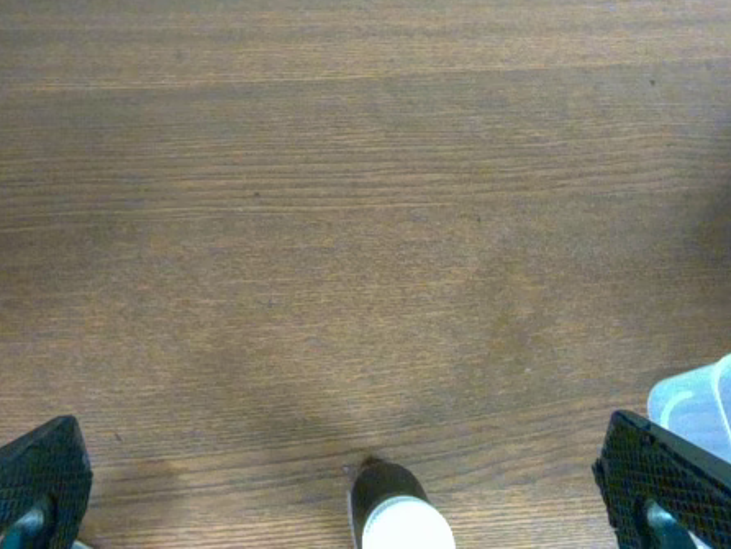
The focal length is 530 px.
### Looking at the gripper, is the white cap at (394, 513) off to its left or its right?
right

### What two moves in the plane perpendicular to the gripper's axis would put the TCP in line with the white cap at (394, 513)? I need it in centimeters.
1.6cm to the right and 8.4cm down.

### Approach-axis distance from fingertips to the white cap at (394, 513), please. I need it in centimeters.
About 5.1cm.

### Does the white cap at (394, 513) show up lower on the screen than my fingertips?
Yes.

